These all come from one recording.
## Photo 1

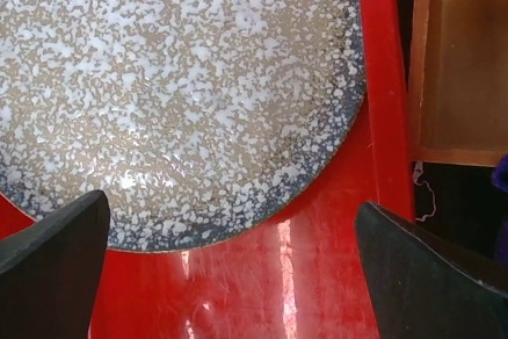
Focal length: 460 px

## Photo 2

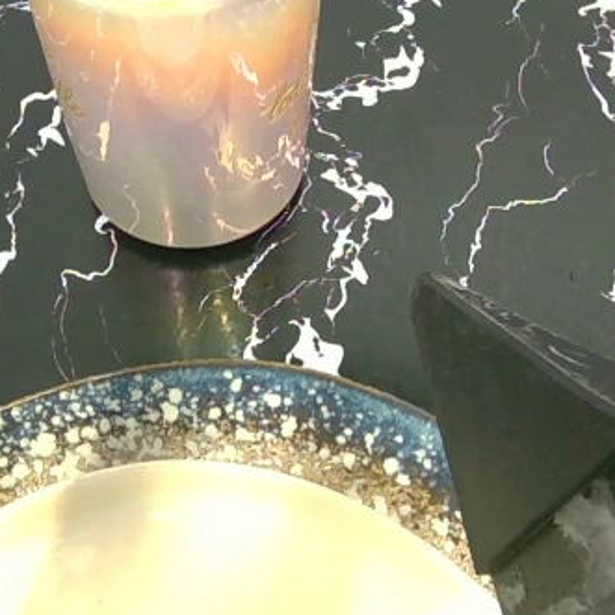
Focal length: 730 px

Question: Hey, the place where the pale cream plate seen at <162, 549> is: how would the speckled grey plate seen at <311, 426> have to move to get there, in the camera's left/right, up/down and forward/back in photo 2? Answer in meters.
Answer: left: 0.042 meters, down: 0.030 meters, back: 0.012 meters

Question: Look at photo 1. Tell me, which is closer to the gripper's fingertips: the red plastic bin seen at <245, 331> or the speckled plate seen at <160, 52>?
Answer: the speckled plate

